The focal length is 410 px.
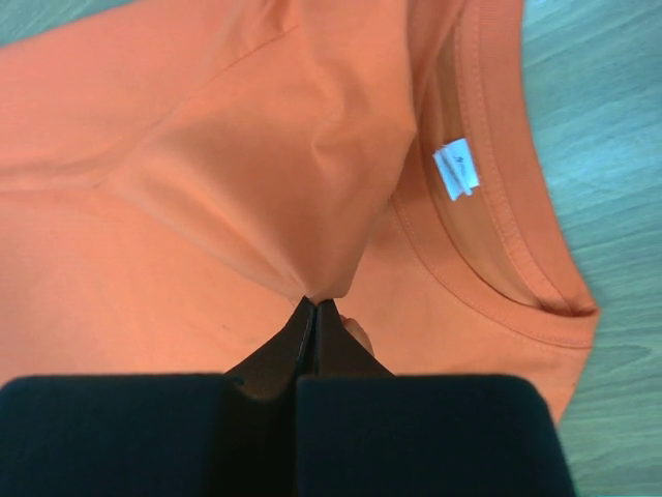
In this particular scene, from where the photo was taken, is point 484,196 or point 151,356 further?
point 151,356

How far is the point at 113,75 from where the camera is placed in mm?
231

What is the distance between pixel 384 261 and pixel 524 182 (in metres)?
0.09

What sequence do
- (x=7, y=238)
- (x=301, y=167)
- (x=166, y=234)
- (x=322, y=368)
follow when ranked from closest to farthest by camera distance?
(x=322, y=368) < (x=301, y=167) < (x=166, y=234) < (x=7, y=238)

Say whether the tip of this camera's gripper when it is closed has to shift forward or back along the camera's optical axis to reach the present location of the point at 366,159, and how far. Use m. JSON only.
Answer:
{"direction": "forward", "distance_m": 0.023}

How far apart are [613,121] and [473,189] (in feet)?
0.21

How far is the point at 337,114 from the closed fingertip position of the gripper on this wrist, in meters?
0.08

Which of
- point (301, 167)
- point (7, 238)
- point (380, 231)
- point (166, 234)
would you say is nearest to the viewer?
point (301, 167)

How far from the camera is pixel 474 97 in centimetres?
18.7

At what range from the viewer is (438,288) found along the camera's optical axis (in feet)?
0.78

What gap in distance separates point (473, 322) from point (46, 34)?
0.30 m

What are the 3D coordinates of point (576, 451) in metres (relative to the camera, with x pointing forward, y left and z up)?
(0.260, -0.157, -0.129)

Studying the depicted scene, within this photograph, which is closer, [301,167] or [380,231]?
[301,167]

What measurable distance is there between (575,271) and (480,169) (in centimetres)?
7.3

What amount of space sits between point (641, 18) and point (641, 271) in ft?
0.38

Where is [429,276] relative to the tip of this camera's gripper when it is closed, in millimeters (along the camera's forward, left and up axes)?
(87, -61, 5)

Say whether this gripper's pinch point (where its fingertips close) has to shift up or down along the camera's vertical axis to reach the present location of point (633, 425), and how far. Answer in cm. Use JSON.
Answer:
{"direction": "down", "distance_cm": 8.4}

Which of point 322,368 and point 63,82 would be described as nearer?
point 322,368

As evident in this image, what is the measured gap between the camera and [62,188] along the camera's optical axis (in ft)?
0.94

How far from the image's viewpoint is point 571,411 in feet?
0.81

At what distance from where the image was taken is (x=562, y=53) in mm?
173

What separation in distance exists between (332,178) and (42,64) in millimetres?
207

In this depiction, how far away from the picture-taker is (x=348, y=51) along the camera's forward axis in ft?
0.57

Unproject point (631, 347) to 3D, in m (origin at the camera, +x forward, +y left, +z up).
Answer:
(0.220, -0.162, -0.052)

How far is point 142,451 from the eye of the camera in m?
0.03

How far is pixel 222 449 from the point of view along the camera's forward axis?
3.9 centimetres

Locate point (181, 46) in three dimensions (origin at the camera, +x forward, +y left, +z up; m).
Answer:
(0.211, 0.079, 0.107)
